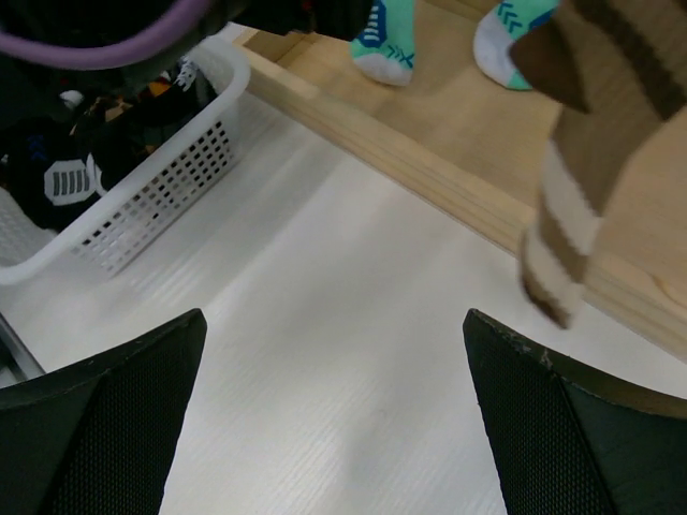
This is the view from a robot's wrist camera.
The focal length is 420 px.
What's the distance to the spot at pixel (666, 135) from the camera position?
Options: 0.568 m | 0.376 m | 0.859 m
0.376 m
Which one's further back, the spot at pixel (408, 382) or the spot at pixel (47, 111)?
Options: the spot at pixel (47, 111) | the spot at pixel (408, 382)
the spot at pixel (408, 382)
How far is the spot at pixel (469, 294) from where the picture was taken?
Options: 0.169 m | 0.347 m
0.347 m
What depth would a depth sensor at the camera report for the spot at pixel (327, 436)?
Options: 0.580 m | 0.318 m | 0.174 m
0.318 m
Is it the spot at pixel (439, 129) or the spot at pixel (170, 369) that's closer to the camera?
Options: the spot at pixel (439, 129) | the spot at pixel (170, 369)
the spot at pixel (170, 369)
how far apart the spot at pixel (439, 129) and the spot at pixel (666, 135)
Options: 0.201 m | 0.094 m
0.201 m
